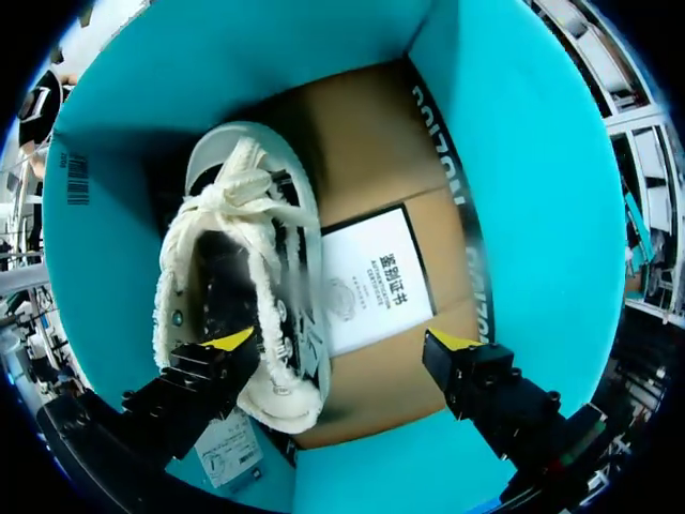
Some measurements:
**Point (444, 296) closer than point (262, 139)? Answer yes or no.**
no

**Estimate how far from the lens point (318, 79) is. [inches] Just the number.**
6.6

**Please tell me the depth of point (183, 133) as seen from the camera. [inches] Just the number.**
6.0

